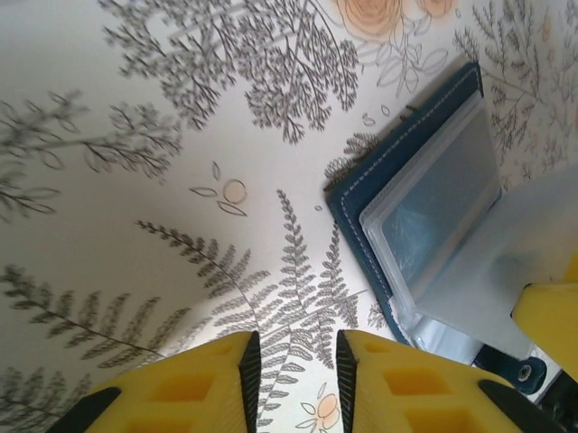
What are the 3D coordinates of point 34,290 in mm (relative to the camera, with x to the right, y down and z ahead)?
(-58, 16, 78)

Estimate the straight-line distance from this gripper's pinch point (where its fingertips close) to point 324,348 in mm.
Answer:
49

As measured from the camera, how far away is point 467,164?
170 millimetres

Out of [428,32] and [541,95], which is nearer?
[428,32]

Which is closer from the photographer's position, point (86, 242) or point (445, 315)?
point (86, 242)

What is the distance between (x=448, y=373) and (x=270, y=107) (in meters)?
0.083

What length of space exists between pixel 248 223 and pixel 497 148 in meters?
0.165

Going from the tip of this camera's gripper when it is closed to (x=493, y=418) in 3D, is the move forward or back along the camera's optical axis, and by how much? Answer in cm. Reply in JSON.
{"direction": "back", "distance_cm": 4.1}

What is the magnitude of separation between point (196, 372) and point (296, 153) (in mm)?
72

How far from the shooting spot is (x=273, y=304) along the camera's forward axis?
4.70 inches

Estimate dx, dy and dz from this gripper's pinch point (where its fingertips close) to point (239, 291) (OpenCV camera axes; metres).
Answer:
(-0.018, -0.011, 0.017)

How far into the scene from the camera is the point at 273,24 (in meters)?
0.103

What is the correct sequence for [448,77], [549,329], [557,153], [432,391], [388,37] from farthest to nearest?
[557,153], [448,77], [388,37], [549,329], [432,391]

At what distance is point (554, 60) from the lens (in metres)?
0.230

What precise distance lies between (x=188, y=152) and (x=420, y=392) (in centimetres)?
7.9

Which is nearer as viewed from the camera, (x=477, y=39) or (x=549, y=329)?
(x=549, y=329)

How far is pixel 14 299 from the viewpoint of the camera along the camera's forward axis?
76mm

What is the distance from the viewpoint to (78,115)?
7.8cm

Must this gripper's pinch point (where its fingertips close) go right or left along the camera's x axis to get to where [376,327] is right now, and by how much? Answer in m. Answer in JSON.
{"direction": "right", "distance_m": 0.036}

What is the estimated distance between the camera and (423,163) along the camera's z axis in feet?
0.480

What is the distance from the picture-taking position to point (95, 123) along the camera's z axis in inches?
3.15

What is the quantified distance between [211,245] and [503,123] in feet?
0.606

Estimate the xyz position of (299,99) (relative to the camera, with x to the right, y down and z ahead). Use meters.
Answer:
(0.002, -0.038, 0.113)

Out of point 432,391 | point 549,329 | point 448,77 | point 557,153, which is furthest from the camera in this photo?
point 557,153

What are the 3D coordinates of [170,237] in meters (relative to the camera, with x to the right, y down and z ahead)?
(-0.033, 0.006, 0.095)

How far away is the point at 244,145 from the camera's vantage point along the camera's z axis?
0.104 metres
